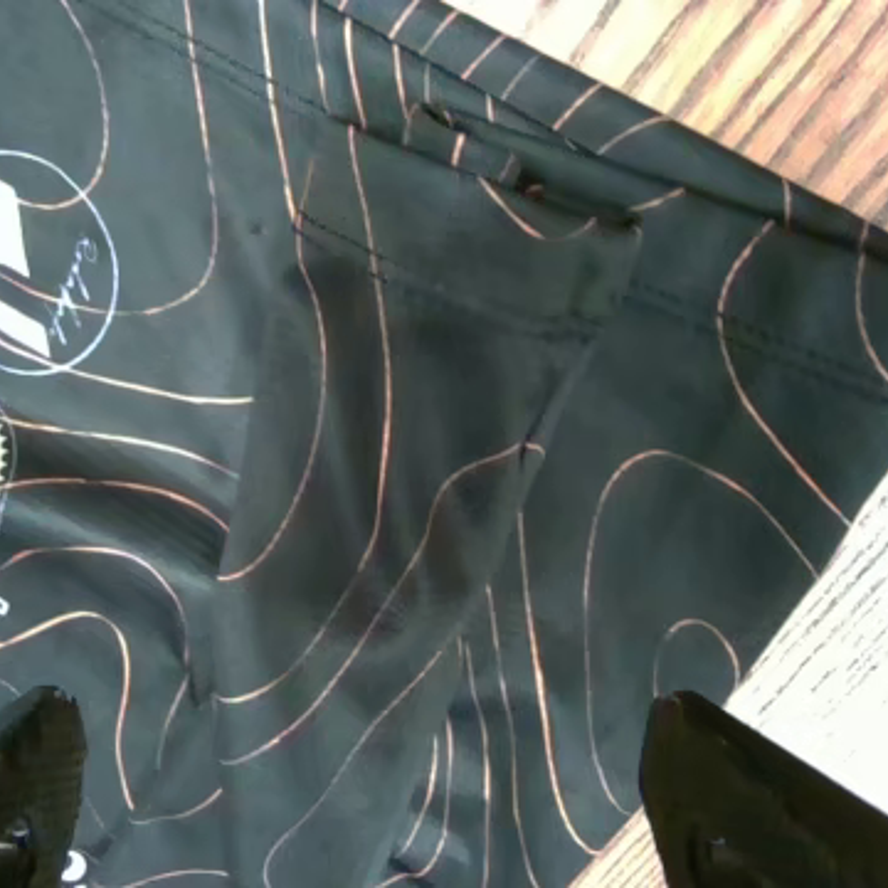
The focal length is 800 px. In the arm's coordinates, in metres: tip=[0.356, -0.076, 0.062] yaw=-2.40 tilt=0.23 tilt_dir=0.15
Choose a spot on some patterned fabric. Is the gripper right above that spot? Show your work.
Patterned fabric: at (215, 366)
Going straight down, the gripper lands at: (429, 515)
Error right in the picture ≈ -0.044 m
Error up in the picture ≈ 0.028 m
Picture right, in the arm's axes = (cos(yaw), sin(yaw)) = (cos(-2.40), sin(-2.40)) = (-0.737, -0.675)
Picture up, in the arm's axes = (-sin(yaw), cos(yaw)) = (0.675, -0.737)
Move = error right × picture right + error up × picture up = -0.044 × (-0.737, -0.675) + 0.028 × (0.675, -0.737) = (0.051, 0.009) m
New position = tip + move = (0.356, -0.076) + (0.051, 0.009) = (0.407, -0.067) m
Length of the move = √(0.051² + 0.009²) = 0.052 m
Lined up (within 0.02 m)? 0.052 ≥ 0.02, so no
